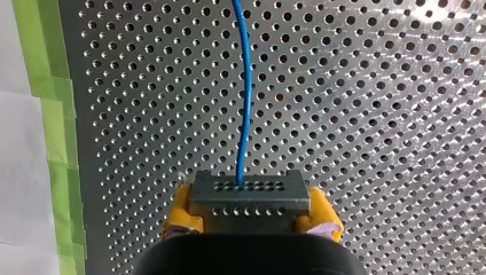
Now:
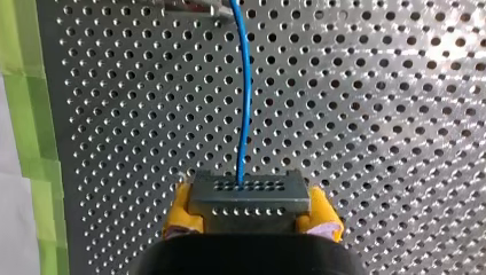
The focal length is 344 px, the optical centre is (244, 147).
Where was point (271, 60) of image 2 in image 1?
out of view
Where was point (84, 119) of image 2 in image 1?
[96, 34]
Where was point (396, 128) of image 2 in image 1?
[409, 46]
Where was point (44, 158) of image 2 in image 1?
[54, 76]
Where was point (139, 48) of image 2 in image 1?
out of view
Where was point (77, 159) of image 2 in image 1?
[89, 77]
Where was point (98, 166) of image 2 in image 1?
[111, 85]
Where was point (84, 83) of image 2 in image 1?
out of view
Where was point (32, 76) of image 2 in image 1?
out of view
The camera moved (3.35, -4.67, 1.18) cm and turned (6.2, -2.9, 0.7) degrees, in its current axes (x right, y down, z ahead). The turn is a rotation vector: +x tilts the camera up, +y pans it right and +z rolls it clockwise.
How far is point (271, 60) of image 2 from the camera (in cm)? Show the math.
Match in image 1: out of view, so can't triangulate
Depth ≈ 32.8 cm
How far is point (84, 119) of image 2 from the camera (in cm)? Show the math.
Match in image 1: (96, 34)
Lens distortion: small
Corrected for the turn = (96, 34) rotated by (-6.2, 2.9, -0.7) degrees = (119, 77)
Shift in y = 77 - 119 = -42 px
Pixels from centre = 77 - 147 = -70 px
Depth = (focal length · move down - pixels from centre · move ahead) / shift = (344 · (-4.67) - (-70) · 1.18) / (-42) = (-1606.48 - (-82.6)) / (-42) = -1523.88 / (-42) = 36.3 cm
